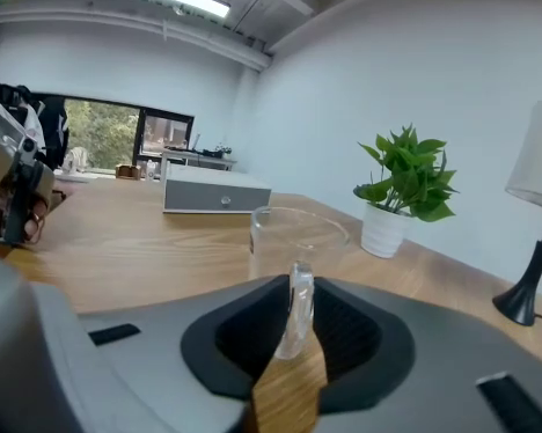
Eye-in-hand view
what is distance of the point at (212, 153) to the camera
Answer in cm. A rough figure will do.
Answer:
237
Which is more close to camera, the point at (405, 188) or the point at (144, 251)?
Answer:
point at (144, 251)
what depth is the point at (342, 190) at
Answer in cm. A rough figure will do.
Answer:
121
